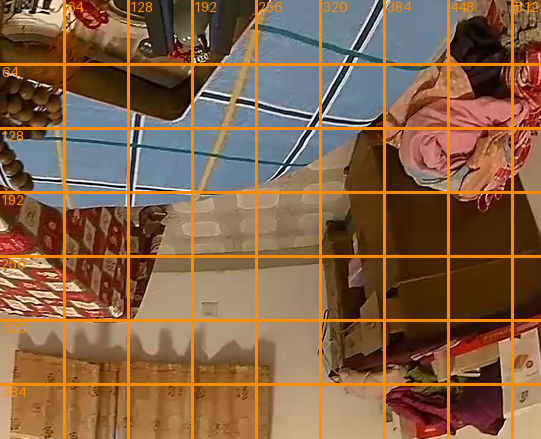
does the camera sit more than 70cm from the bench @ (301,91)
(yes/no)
No

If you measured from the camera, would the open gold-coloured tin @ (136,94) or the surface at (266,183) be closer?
The open gold-coloured tin @ (136,94)

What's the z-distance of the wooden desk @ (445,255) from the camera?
Around 108.5cm

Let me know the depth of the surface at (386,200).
Around 116.9cm

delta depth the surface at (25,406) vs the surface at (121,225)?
Around 52.9cm

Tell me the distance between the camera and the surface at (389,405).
Around 144.2cm

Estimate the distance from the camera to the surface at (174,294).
Around 222.7cm

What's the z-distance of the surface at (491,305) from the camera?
Around 101.4cm

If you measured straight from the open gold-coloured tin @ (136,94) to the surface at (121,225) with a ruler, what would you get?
Around 104.7cm

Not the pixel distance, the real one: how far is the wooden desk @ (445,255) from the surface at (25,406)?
Around 224.5cm

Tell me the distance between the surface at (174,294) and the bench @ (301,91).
Around 207.9cm

